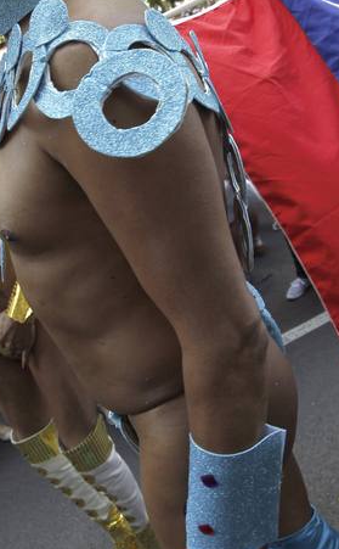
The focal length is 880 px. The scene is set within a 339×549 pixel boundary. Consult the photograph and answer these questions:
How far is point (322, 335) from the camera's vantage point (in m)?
4.89

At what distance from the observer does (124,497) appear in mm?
3106

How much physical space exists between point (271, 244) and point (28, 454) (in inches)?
167

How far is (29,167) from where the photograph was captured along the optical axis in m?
1.51

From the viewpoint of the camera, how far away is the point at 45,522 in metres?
4.02

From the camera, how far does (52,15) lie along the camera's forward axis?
1.47 metres

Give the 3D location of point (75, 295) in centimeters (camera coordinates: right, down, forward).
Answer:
(-17, 4, 162)

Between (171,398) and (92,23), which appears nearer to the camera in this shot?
(92,23)

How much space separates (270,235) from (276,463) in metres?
5.85

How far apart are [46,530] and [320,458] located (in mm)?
1276

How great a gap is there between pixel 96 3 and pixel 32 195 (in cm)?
35

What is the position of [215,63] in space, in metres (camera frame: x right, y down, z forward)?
(0.15, -0.71, 2.92)

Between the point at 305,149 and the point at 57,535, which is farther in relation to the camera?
the point at 57,535

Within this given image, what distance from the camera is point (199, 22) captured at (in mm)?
3025

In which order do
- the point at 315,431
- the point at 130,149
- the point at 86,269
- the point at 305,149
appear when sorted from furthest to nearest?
1. the point at 315,431
2. the point at 305,149
3. the point at 86,269
4. the point at 130,149

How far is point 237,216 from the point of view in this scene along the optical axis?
5.83 ft

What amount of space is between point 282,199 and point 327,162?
0.19 m

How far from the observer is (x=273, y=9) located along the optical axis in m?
2.95

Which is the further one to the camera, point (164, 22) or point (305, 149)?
point (305, 149)

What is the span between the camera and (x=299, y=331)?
5093 millimetres

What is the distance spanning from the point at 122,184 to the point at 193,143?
137mm

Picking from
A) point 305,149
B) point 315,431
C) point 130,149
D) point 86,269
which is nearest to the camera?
point 130,149

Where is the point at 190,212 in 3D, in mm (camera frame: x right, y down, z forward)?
(32, -97, 1365)
